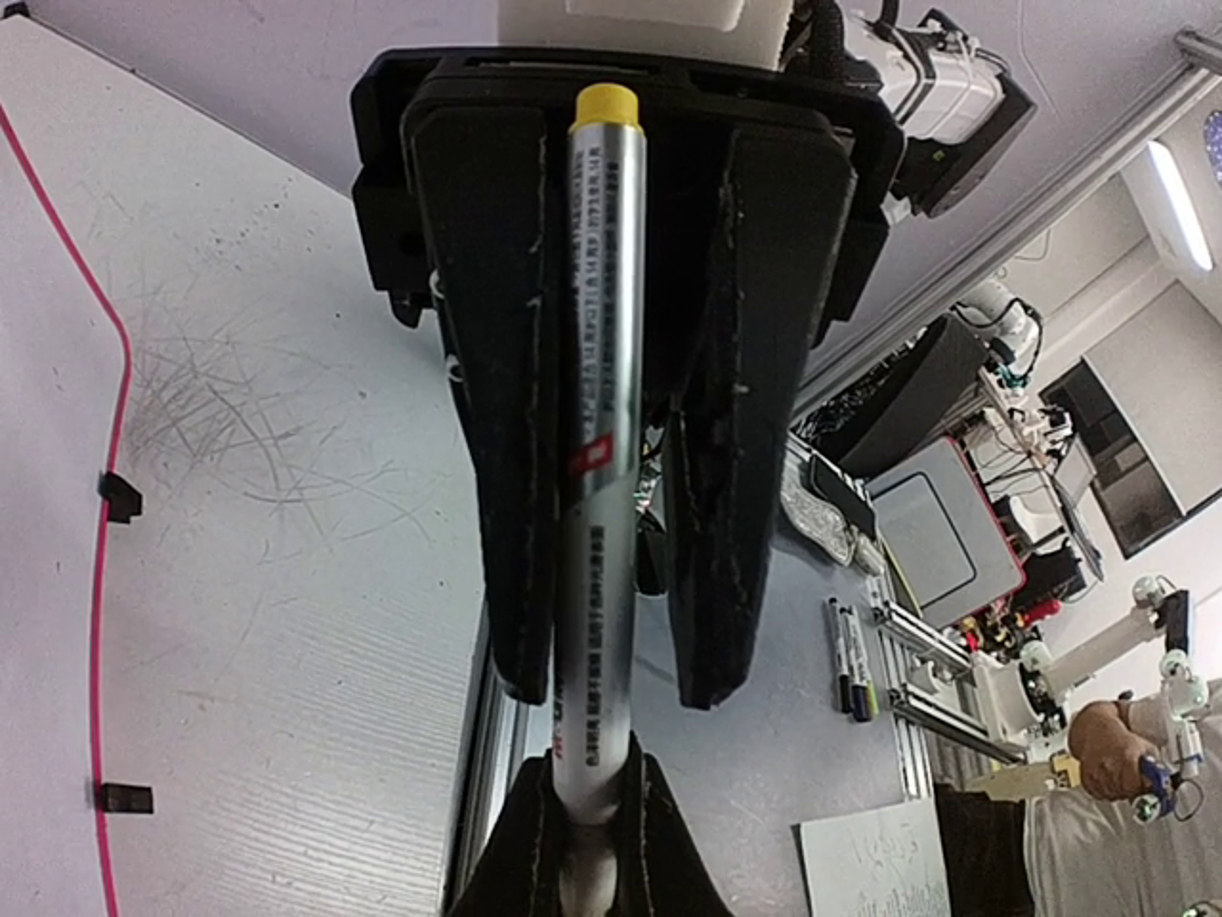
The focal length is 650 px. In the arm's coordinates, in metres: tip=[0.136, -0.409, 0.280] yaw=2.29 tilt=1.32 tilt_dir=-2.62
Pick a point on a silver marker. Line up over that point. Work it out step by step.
Silver marker: pixel (602, 383)
Going straight down, the gripper lands at: (260, 872)
Error right in the image ~ -0.032 m (measured parallel to the ground, though from here the point appears right of the landing spot)
Error up in the image ~ 0.028 m
Image right, in the arm's axes = (cos(yaw), sin(yaw)) = (cos(2.29), sin(2.29)) = (-0.659, 0.752)
Image up, in the arm's axes = (-sin(yaw), cos(yaw)) = (-0.752, -0.659)
Move = error right * image right + error up * image up = -0.032 * (-0.659, 0.752) + 0.028 * (-0.752, -0.659) = (0.000, -0.043) m
Goal = tip + move = (0.136, -0.409) + (0.000, -0.043) = (0.136, -0.452) m
Length of the move = sqrt(0.000**2 + (-0.043)**2) = 0.043 m
Already lined up (within 0.02 m)? 0.043 >= 0.02, so no
